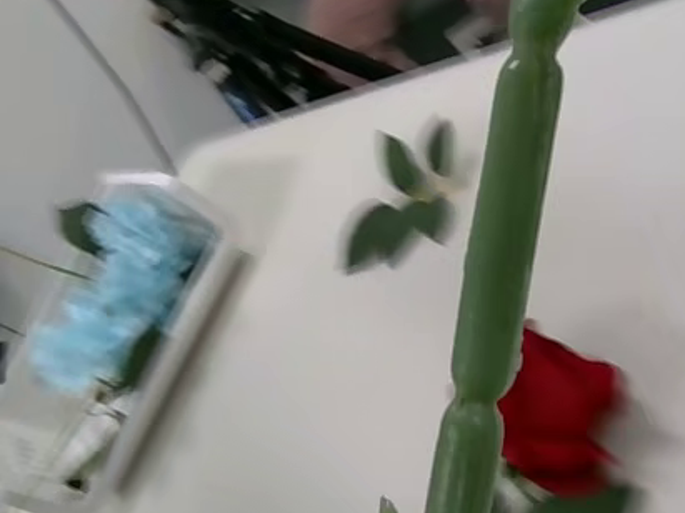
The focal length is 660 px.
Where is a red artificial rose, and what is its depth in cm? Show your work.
Location: (554, 412)
Opposite edges: (538, 485), (582, 357)
Size in pixels = sqrt((582 - 538)^2 + (485 - 357)^2) = 135 px
True size: about 6.2 cm
Depth = focal length * true size / size in pixels = 660 * 6.2 / 135 = 30.3 cm
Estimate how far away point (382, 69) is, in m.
1.194
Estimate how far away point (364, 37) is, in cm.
143.7
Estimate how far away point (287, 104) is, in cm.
109.6
